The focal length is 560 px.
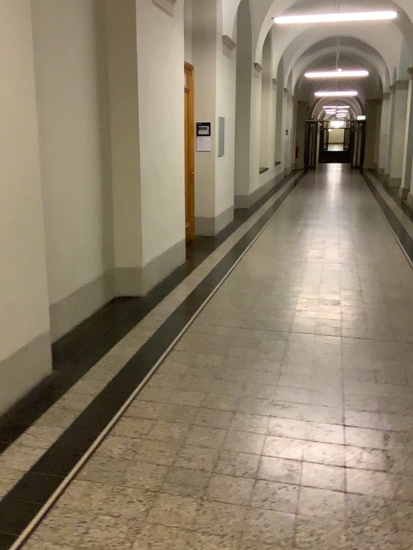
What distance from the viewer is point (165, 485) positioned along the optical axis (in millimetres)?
2566

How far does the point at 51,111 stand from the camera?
4.01m

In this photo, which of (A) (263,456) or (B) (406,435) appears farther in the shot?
(B) (406,435)

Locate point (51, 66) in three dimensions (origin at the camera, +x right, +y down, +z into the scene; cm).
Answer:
(-113, -152, 401)

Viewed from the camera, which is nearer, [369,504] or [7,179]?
[369,504]

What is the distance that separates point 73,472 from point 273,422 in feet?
3.62

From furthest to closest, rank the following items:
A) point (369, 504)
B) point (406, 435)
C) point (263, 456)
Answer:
point (406, 435) > point (263, 456) > point (369, 504)

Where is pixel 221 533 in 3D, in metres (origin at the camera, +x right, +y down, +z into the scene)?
(0.06, 1.02, 2.27)

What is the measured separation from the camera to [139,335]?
435 cm

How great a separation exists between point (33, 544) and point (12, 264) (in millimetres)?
1557

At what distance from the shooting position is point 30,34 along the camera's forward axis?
3.20 meters

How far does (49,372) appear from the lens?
3.72 meters

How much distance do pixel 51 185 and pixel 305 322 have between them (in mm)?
2314

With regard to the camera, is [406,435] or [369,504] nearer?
[369,504]

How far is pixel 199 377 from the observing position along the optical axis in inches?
145

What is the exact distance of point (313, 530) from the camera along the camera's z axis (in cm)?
229

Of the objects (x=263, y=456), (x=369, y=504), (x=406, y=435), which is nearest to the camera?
(x=369, y=504)

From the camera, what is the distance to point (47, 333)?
3.76 metres

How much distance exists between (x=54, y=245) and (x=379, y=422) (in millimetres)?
2553

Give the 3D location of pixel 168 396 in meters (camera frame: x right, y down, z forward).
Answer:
(-0.23, 0.73, 3.42)

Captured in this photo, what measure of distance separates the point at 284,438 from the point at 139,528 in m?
0.97

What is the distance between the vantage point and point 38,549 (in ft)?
7.10

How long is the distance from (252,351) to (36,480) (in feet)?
6.32
